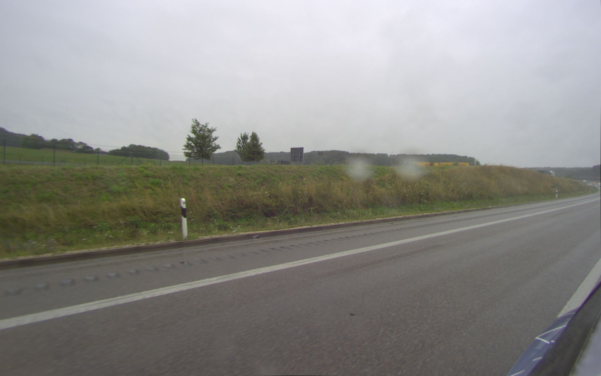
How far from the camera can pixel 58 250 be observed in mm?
6721

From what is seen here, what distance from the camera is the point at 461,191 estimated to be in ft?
87.2

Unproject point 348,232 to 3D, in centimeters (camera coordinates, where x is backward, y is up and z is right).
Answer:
(-970, -145, 162)

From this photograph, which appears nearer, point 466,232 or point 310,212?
point 466,232

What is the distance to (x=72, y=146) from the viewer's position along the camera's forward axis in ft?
73.1

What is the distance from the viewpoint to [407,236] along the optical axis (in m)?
9.02

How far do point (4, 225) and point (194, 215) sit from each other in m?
4.98

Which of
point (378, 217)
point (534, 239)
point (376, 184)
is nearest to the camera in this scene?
point (534, 239)

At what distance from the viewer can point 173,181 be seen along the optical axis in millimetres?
12539

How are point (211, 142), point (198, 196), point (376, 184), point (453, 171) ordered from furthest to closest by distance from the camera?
point (211, 142), point (453, 171), point (376, 184), point (198, 196)

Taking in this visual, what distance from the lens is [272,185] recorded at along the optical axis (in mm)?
15441

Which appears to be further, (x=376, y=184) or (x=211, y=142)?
(x=211, y=142)

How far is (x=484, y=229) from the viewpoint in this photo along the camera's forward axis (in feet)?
35.8

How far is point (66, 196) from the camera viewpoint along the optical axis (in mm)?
9514

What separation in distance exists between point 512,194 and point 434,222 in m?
31.0

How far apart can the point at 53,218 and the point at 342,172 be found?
15.6 meters

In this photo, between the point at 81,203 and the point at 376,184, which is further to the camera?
the point at 376,184

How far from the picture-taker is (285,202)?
14.1 metres

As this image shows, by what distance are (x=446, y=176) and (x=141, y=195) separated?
26.0 metres

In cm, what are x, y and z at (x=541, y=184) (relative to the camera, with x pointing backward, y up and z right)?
(-5305, -3, 4194)

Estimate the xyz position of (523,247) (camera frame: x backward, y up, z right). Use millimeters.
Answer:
(-7607, -1483, 5569)

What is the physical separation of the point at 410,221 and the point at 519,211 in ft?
34.1

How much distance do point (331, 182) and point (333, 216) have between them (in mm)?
3882
